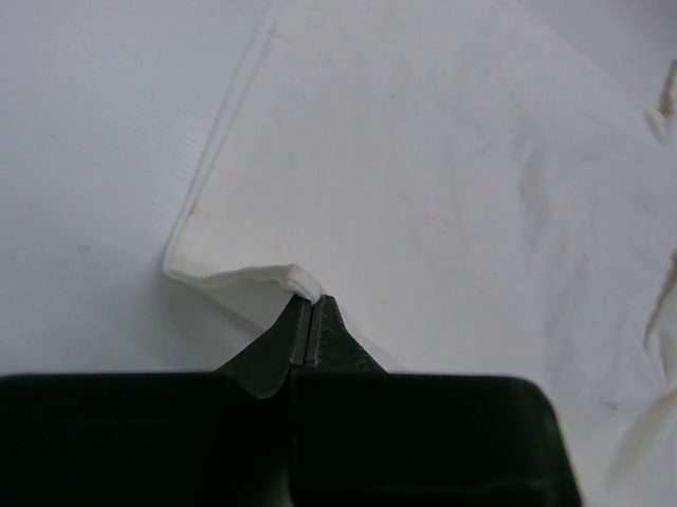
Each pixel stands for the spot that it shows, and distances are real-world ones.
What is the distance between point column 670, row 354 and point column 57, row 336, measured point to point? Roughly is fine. 0.55 meters
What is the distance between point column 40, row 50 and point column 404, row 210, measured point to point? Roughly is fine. 0.27 meters
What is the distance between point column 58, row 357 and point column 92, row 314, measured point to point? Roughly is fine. 0.03 meters
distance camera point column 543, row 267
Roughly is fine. 0.38 meters
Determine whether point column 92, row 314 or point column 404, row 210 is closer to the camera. point column 92, row 314
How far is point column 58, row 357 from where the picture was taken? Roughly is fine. 0.25 meters
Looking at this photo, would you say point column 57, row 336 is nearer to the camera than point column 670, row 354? yes
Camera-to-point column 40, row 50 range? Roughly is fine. 0.25 meters
